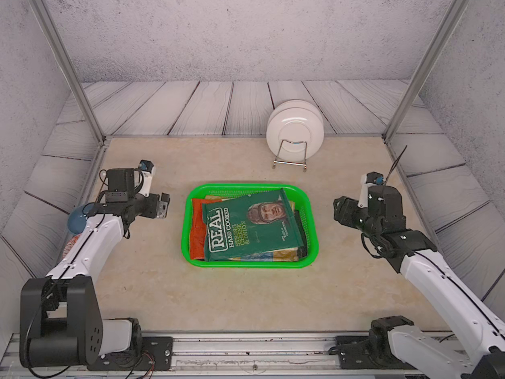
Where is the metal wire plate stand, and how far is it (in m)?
(304, 164), 1.108 m
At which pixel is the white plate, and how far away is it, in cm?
(295, 128), 104.7 cm
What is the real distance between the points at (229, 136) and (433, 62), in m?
0.751
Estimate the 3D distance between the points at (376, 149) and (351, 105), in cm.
21.1
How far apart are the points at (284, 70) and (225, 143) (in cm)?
36.1
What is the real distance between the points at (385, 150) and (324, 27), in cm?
56.0
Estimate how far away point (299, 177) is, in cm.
111.0
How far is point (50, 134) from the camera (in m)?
0.939
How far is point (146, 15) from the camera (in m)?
0.911
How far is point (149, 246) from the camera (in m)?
0.935
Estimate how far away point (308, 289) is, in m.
0.855
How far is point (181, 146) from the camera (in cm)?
120.7
